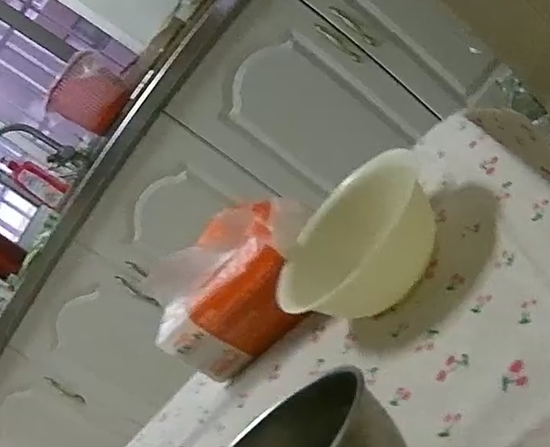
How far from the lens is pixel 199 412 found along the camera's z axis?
44.2cm

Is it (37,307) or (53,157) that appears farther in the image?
(53,157)

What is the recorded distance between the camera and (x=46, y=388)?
148.0 centimetres

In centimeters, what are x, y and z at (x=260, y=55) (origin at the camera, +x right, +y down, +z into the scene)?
(-2.9, -35.1, 122.8)

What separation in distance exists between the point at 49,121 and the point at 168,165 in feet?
2.224

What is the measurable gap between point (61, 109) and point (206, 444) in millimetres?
1467

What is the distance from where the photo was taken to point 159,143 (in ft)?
4.206

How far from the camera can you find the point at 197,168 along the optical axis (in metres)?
1.304

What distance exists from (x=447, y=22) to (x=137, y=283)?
913 mm

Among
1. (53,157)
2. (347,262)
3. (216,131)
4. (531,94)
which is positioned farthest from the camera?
(53,157)

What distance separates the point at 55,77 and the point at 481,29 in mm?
1348

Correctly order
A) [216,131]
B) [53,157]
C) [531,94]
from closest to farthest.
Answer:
[531,94]
[216,131]
[53,157]

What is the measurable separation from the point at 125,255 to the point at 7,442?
2.333 feet

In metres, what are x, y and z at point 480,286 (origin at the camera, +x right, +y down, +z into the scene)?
(0.094, 0.027, 0.265)

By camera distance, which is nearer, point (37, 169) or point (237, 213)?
point (237, 213)

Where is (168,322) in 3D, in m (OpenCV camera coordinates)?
(-0.074, 0.068, 0.410)

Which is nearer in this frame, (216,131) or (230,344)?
(230,344)

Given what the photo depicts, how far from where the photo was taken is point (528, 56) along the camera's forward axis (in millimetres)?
800

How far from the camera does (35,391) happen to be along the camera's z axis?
1.484 m

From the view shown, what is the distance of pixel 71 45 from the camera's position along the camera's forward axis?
174.7cm

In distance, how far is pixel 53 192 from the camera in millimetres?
1789

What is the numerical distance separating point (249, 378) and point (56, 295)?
1.110 m

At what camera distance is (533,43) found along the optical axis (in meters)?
0.733
